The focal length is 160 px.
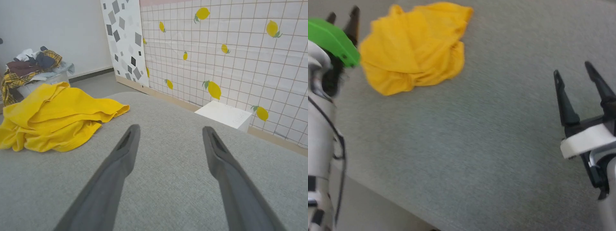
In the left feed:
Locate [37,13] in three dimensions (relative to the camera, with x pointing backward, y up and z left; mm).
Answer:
(-1424, 905, 1041)

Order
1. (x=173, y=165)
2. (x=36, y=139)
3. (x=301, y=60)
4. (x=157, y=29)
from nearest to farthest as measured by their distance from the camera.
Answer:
(x=173, y=165)
(x=36, y=139)
(x=301, y=60)
(x=157, y=29)

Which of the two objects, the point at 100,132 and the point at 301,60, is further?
the point at 301,60

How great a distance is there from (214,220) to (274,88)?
0.665 metres

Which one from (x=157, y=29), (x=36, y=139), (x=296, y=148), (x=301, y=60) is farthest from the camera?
(x=157, y=29)

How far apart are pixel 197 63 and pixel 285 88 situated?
428 mm

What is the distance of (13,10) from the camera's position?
52.04 inches

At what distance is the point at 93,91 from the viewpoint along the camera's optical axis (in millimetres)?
1526

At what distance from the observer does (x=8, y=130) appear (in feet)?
0.955

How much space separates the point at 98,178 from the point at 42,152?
0.282 metres

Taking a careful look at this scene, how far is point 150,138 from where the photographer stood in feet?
0.948

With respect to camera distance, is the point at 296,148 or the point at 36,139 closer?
the point at 36,139

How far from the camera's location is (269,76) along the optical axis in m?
0.609

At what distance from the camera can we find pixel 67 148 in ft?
0.916

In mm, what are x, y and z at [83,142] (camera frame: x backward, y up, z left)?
(-292, -48, 126)

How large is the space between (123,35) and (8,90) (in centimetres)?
91.1

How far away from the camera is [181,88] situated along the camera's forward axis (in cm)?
102.3

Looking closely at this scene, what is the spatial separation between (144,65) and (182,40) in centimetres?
42.2

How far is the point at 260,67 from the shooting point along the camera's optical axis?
62.3 centimetres

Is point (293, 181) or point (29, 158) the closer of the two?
point (293, 181)

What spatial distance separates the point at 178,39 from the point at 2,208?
928mm

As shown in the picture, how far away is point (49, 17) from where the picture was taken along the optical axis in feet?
4.875

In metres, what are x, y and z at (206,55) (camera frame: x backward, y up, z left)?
(-0.788, 0.304, -0.269)
